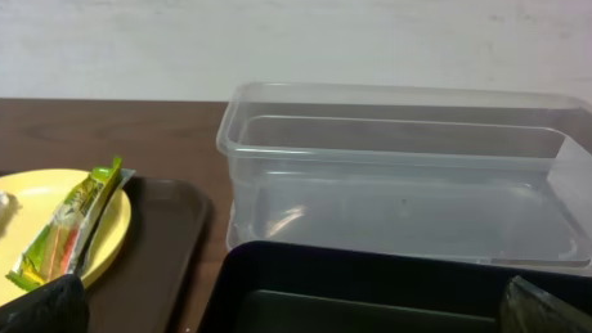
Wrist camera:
Looking at this photo, what's the depth of the surface at (489, 212)?
Options: 31.9cm | 15.0cm | 145.0cm | 68.0cm
31.9cm
What distance separates the surface at (131, 331) from the surface at (568, 255)?
Options: 17.5cm | 8.9cm | 4.6cm | 34.2cm
34.2cm
What is the direct line distance between the surface at (458, 296) and the surface at (537, 4)?
Options: 79.9cm | 44.0cm | 145.1cm
44.0cm
Farther one, the surface at (568, 255) or the surface at (131, 331)?
Options: the surface at (131, 331) | the surface at (568, 255)
the surface at (568, 255)
